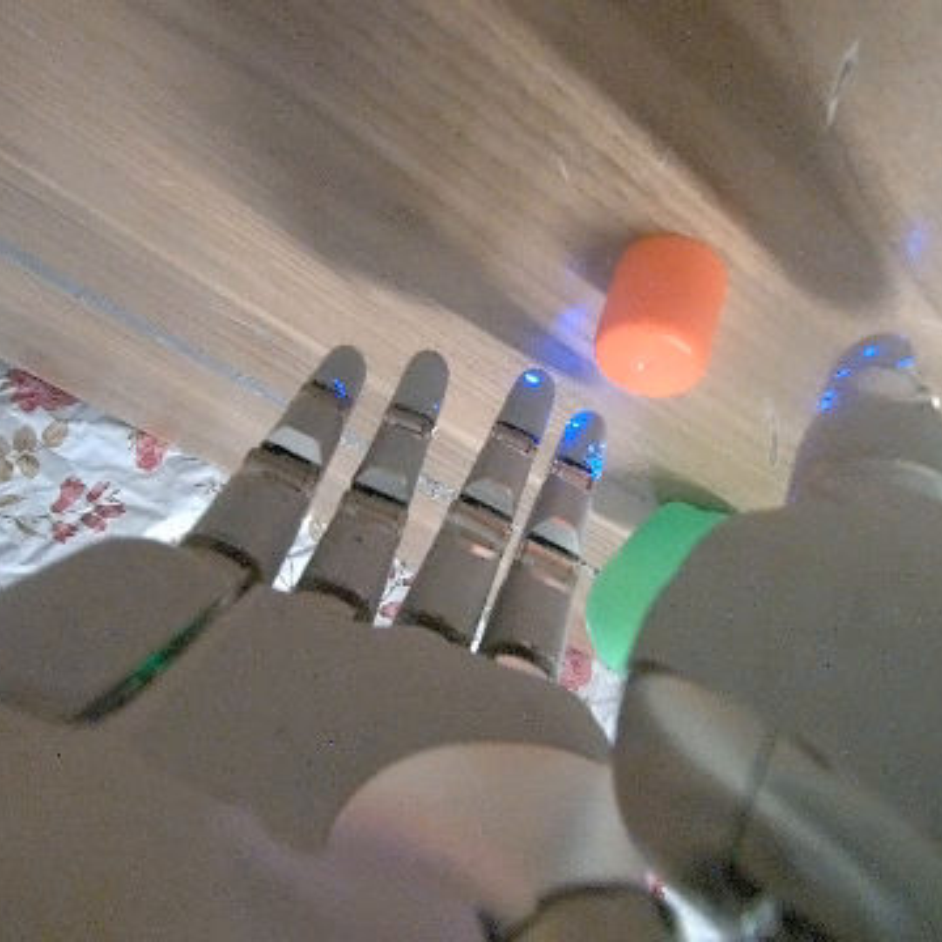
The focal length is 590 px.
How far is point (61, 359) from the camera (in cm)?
41.9
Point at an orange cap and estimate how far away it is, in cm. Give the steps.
Position in the image: (658, 315)
Edges: (604, 299), (717, 332)
Apparent size = √((717 - 604)² + (332 - 299)²) = 118 px
Real size ≈ 2.6 cm
Distance = focal length × real size / apparent size = 590 × 2.6 / 118 = 13.0 cm
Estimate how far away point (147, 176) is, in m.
0.192
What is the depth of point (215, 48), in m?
0.139
